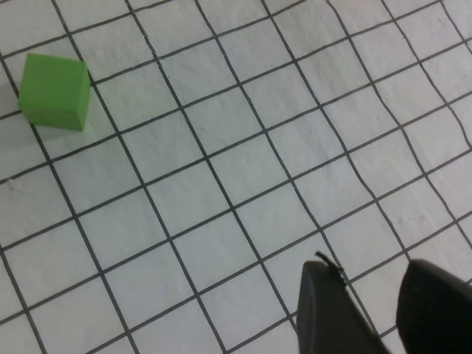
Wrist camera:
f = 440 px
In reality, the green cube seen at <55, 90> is 4.3 cm wide.
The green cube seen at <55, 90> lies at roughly 26.6 cm from the camera.
